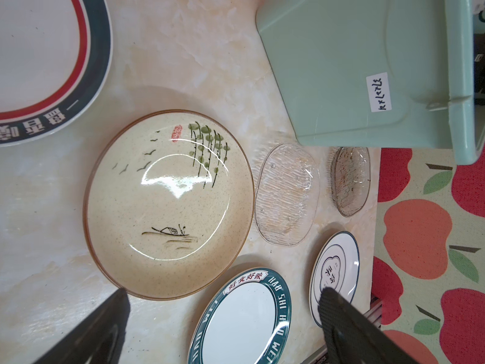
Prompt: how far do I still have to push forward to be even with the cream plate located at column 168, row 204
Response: 131 mm

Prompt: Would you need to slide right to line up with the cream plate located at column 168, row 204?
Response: no

